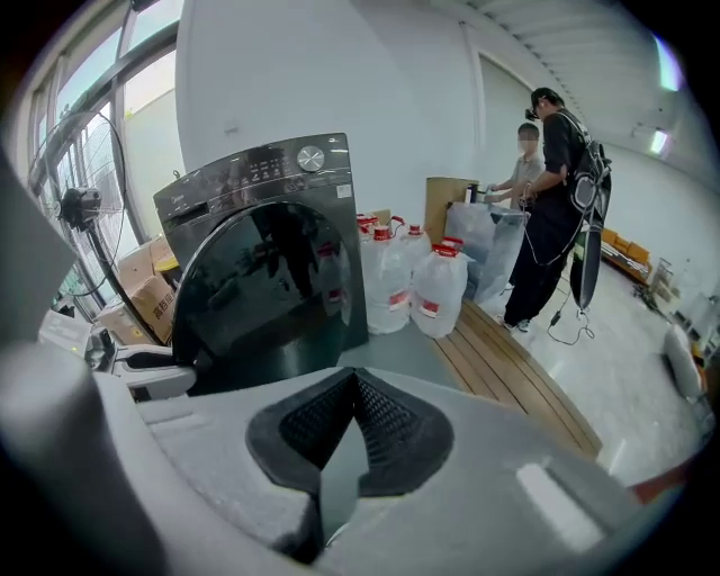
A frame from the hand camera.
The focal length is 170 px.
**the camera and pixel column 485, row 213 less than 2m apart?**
Yep.

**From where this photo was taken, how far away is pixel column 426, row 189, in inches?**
Its depth is about 48.4in.

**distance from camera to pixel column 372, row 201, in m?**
Maybe 1.185m.

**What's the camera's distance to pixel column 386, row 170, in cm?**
The camera is 107.8cm from pixel column 386, row 170.

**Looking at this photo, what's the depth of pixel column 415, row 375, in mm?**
Looks like 642mm.

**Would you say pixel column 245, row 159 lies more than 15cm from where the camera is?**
Yep.

